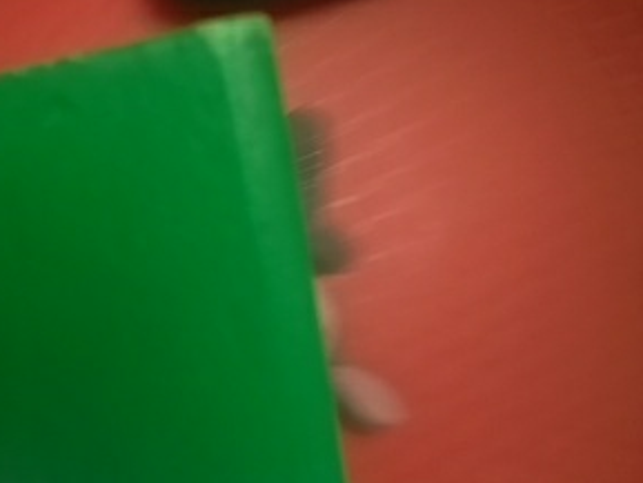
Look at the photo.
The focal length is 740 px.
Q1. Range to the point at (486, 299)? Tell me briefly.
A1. 21.4cm.

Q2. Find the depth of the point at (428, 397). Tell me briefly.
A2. Looks like 20.9cm.

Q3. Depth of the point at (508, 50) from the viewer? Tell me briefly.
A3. Close to 21.6cm.

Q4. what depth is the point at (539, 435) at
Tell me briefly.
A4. 21.7cm from the camera.

